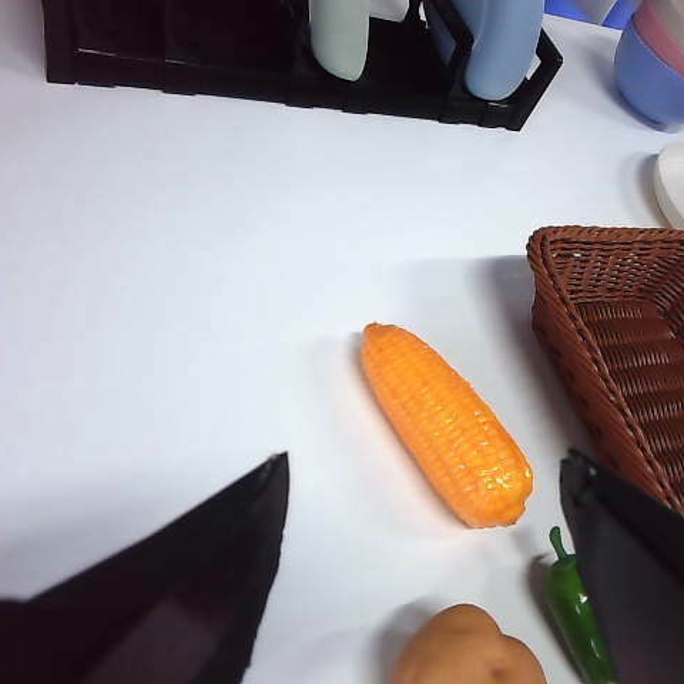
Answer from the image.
Operator: To move the corn off the picture by the shortest route, should it be slid right or left?
Robot: Right.
Operator: Would pulling the corn to the right bring it closer to the centre of the photo?
Robot: No.
